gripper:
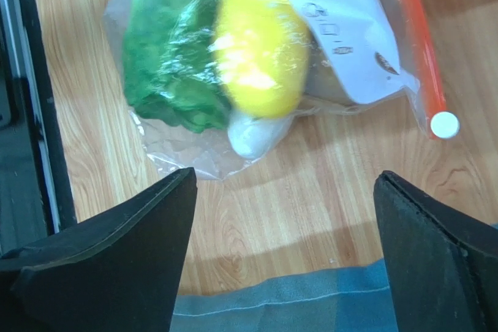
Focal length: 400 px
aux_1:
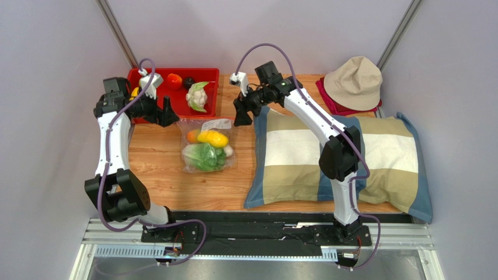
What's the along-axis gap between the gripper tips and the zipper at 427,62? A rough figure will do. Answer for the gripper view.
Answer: 10 centimeters
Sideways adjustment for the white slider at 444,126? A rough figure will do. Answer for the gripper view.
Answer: 9 centimeters right
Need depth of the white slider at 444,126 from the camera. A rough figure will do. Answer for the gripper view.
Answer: 22 centimeters
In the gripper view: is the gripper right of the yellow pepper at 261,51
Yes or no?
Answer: Yes
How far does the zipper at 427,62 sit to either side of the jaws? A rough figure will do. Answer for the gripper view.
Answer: 9 centimeters right
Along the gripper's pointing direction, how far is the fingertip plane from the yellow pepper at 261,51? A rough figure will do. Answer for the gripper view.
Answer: 12 centimeters
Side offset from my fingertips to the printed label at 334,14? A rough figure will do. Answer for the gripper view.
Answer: 3 centimeters right
